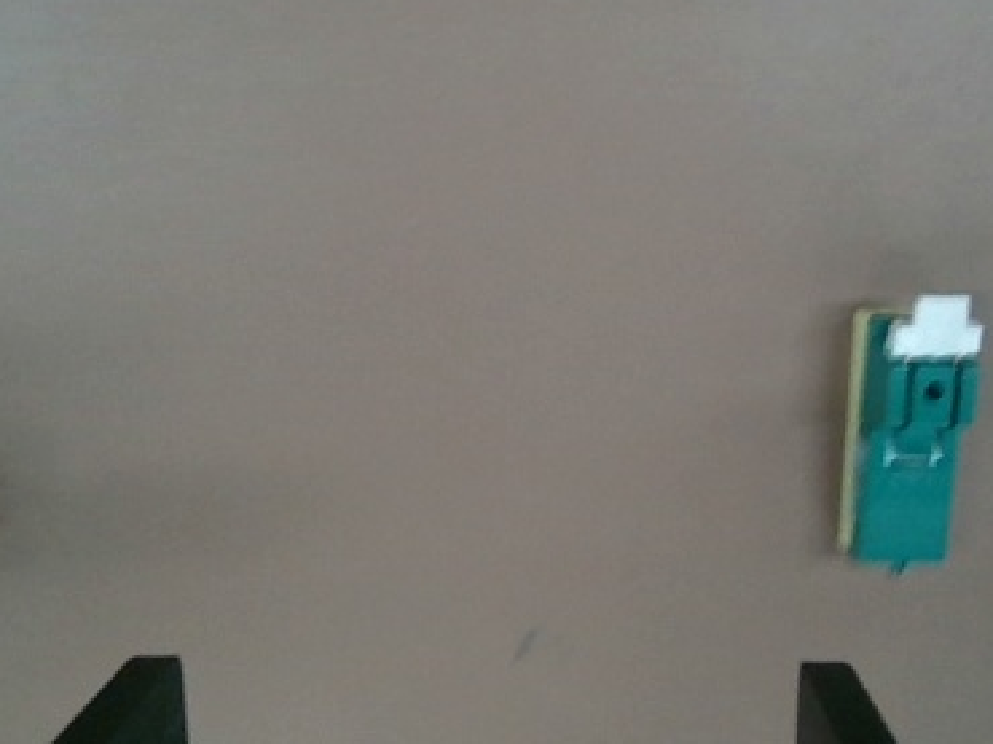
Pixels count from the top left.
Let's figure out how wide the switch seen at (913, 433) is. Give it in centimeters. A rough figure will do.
5
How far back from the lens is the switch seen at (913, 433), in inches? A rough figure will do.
18
